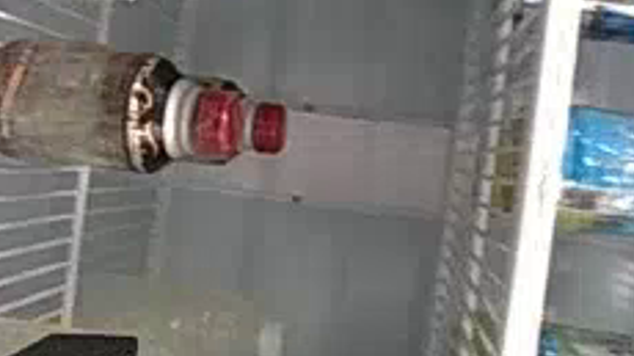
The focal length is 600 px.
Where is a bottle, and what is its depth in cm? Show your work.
Location: (81, 103)
Opposite edges: (126, 170), (137, 55)
Size in pixels = √((137 - 126)² + (170 - 55)²) = 116 px
Real size ≈ 6.1 cm
Depth = focal length · real size / size in pixels = 600 · 6.1 / 116 = 31.6 cm
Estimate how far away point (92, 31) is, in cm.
41.7
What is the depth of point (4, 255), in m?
0.36
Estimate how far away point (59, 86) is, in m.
0.30
